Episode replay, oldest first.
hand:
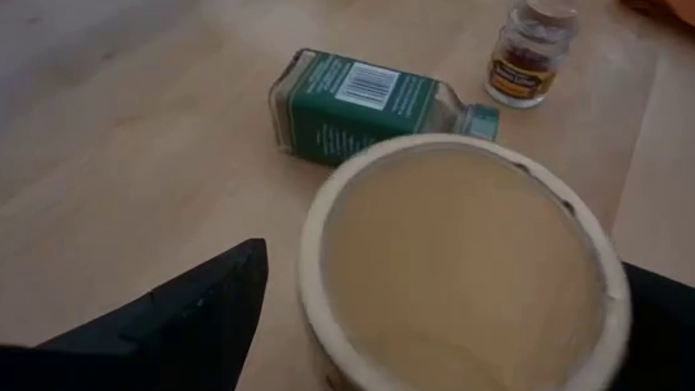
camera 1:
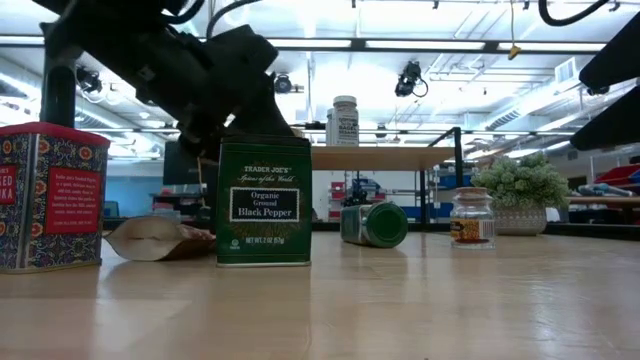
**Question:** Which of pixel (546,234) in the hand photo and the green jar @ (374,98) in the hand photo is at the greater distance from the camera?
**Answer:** the green jar @ (374,98) in the hand photo

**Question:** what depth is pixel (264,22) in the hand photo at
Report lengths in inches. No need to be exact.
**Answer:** 12 inches

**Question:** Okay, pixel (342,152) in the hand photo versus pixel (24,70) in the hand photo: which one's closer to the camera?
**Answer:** pixel (342,152) in the hand photo

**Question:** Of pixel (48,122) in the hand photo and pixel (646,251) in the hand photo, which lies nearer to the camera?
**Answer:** pixel (646,251) in the hand photo

